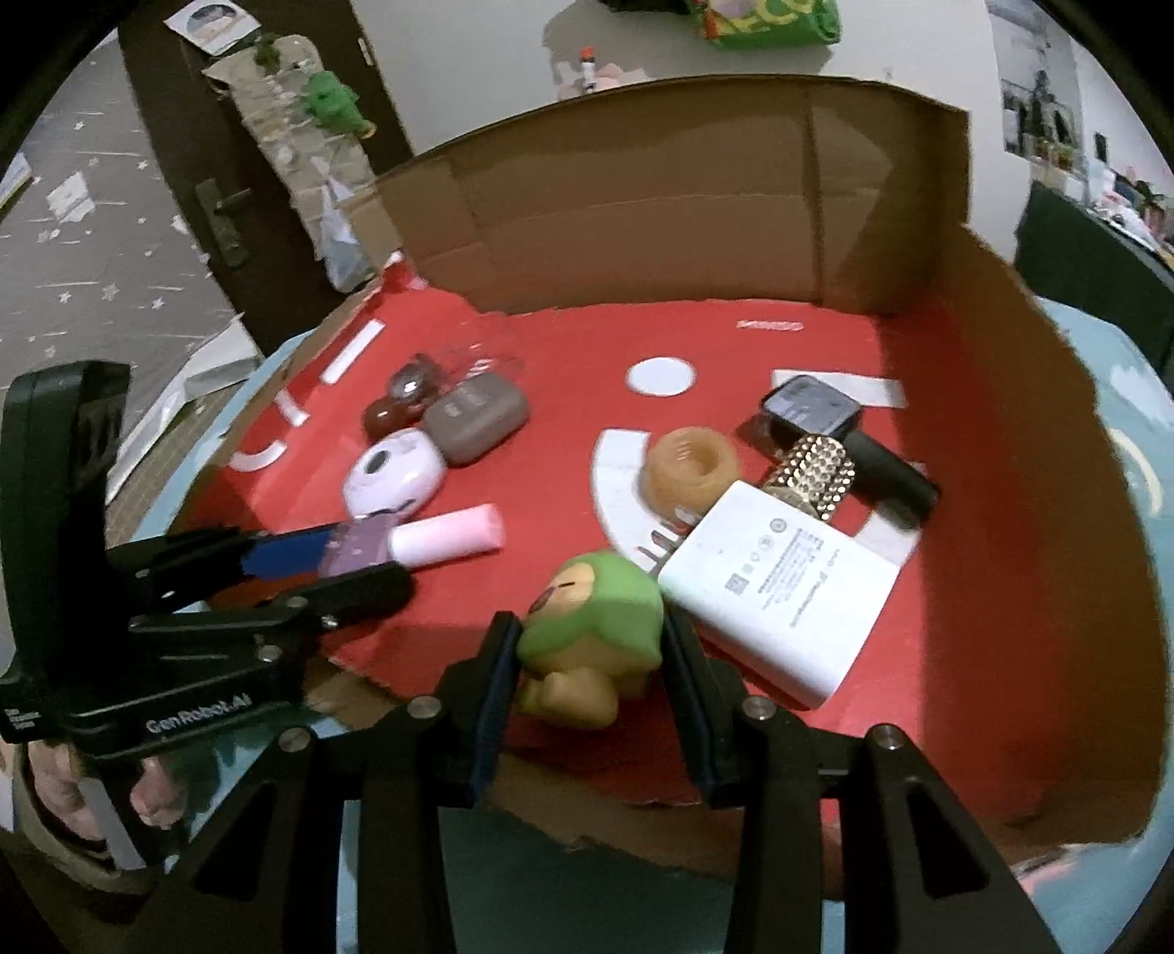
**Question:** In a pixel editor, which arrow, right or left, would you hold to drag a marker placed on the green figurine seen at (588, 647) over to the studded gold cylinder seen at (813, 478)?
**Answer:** right

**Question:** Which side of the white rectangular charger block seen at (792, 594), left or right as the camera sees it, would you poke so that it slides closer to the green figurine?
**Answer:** right

